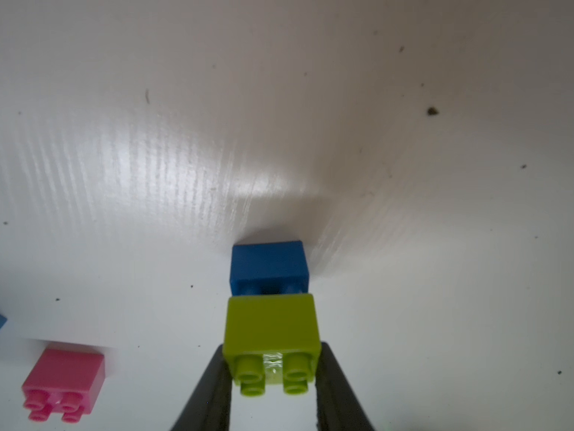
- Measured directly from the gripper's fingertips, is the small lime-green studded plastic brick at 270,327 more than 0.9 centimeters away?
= Yes
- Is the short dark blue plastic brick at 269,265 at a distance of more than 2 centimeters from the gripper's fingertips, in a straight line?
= Yes
